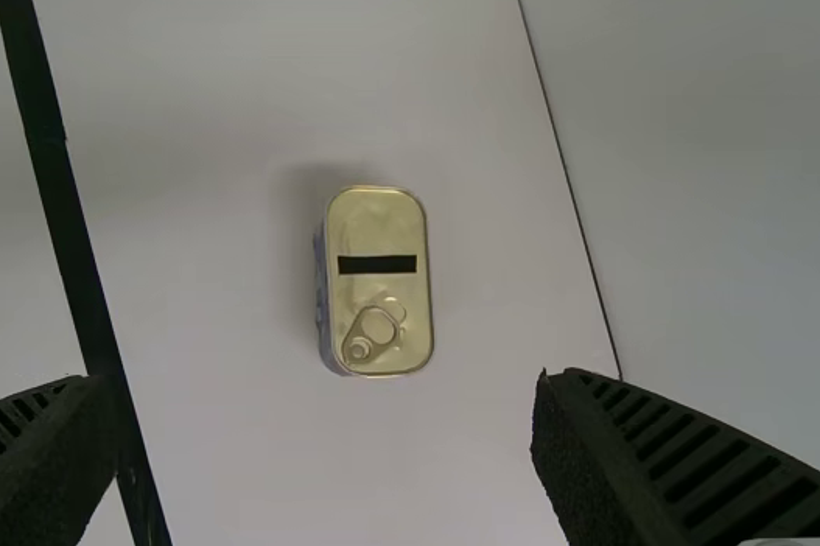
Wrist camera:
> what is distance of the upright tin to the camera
~32.2cm.
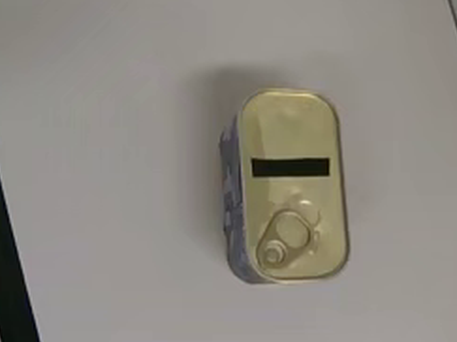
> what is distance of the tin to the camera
~38.2cm.
